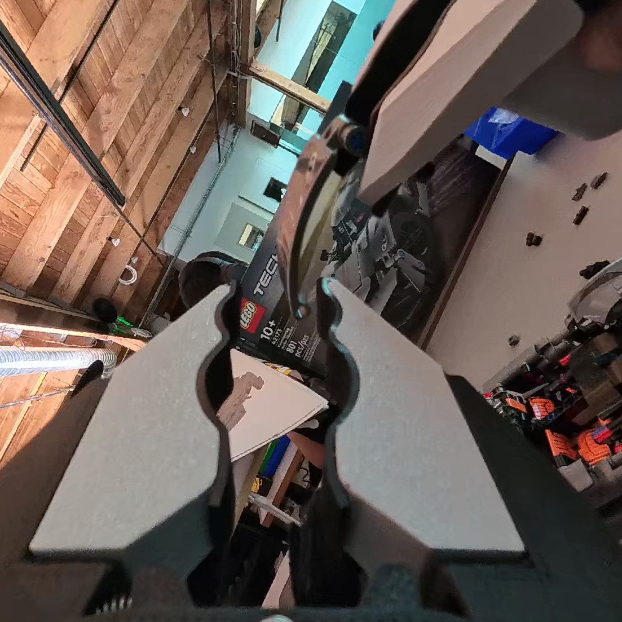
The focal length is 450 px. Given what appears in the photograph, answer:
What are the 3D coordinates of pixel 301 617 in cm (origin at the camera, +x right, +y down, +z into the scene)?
(-0.1, 3.5, 5.0)

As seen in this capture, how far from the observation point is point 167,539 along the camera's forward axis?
2.48 inches

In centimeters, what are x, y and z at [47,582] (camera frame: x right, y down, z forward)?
(-3.4, 3.5, 5.5)

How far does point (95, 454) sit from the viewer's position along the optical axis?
7.3 cm

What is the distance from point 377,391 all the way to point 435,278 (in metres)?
0.598

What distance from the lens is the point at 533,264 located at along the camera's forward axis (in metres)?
0.468

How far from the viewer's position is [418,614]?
0.169 ft

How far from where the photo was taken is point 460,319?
1.840 feet

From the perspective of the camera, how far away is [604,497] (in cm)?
23.3

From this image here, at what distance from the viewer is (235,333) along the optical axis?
0.119m

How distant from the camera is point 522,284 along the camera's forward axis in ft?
1.541

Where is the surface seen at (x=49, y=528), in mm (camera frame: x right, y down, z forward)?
(-38, 31, 61)

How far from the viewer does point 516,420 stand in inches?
11.84
